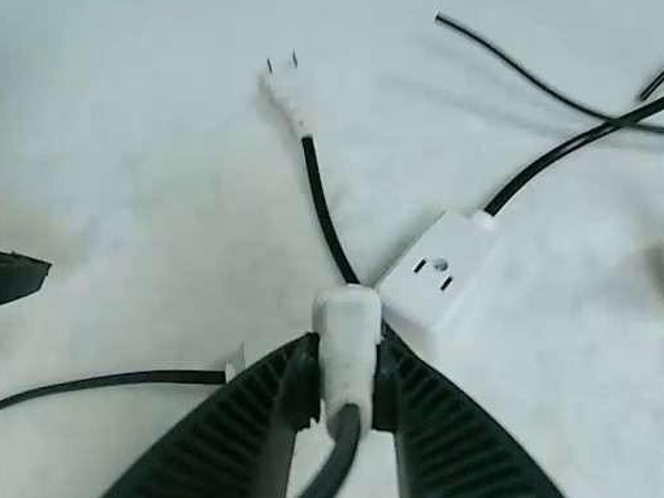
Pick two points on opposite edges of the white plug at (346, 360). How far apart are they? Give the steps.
True size ≈ 1.2 cm
Edges: (319, 360), (376, 360)
Size in the image = 376 − 319 = 57 px
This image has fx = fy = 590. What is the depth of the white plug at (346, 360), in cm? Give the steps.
Distance = focal length × true size ÷ size in the image = 590 × 1.2 ÷ 57 = 12.4 cm
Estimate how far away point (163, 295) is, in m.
0.259
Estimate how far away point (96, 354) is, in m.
0.250
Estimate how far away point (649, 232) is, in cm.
24.8
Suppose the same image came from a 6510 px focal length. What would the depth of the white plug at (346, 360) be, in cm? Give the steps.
Distance = focal length × true size ÷ size in the image = 6510 × 1.2 ÷ 57 = 137.1 cm
